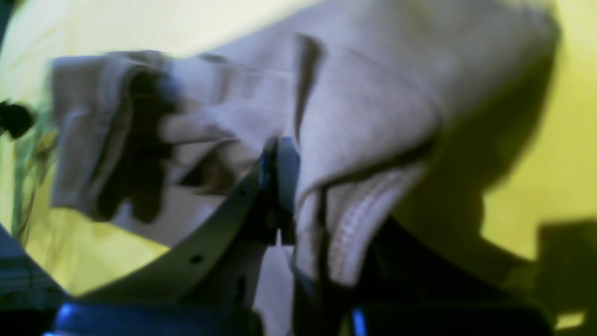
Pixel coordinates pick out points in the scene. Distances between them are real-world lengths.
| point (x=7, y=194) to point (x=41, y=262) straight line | 0.16 meters |
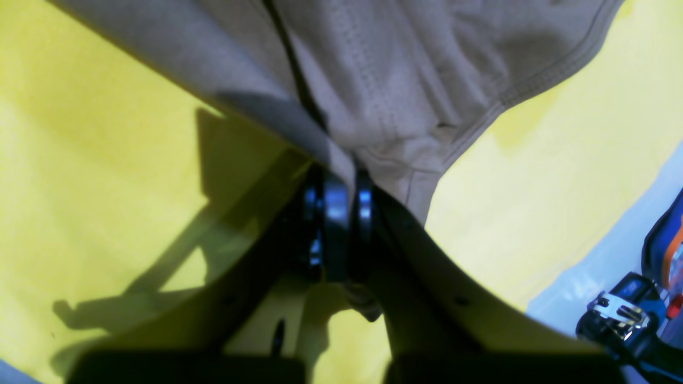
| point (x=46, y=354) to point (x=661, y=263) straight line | 0.46 meters |
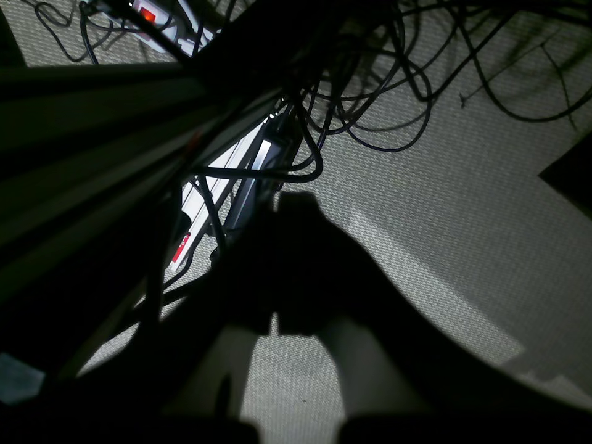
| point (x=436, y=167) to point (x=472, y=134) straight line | 0.07 meters |
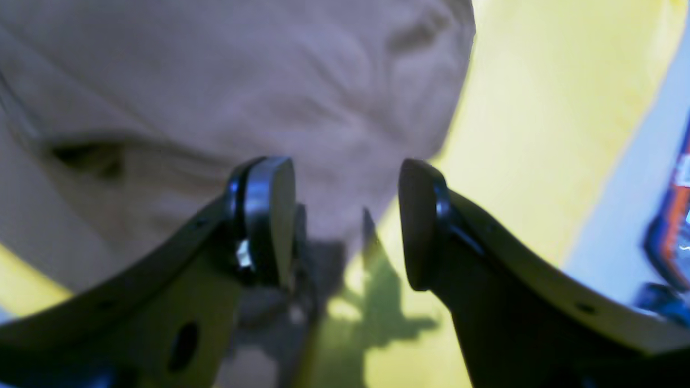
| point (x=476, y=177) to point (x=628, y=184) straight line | 0.18 meters |
